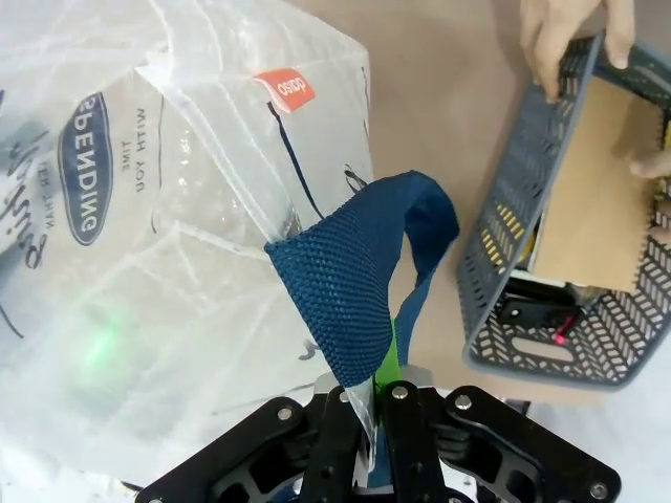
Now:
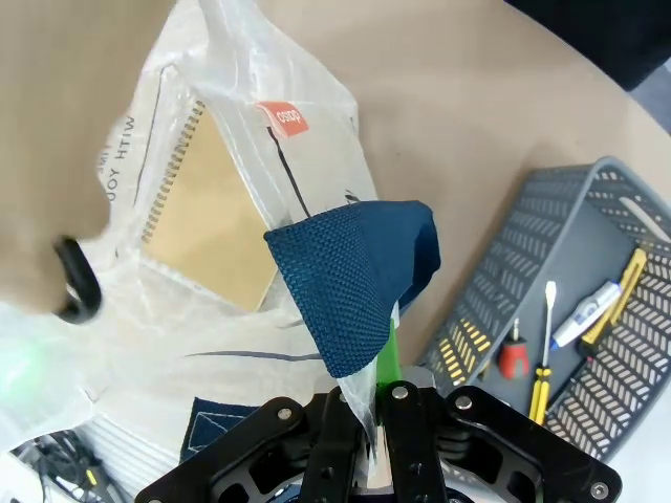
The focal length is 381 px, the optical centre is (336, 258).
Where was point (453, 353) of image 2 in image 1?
[493, 243]
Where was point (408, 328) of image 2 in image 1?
hidden
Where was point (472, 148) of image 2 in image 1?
[473, 37]
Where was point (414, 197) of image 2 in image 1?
[427, 97]
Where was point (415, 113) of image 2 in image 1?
[407, 16]
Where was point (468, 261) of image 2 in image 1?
[494, 149]
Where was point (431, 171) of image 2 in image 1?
[437, 68]
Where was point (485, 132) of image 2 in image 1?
[483, 19]
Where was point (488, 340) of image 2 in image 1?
[521, 227]
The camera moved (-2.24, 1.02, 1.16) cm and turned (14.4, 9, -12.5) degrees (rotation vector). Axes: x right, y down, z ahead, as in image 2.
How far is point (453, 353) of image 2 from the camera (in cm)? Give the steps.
Same point in image 1: (493, 243)
Lens distortion: too large to triangulate
Depth by eye ≈ 32.5 cm
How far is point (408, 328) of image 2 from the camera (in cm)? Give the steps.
Same point in image 1: hidden, so can't triangulate
Depth by eye ≈ 39.1 cm
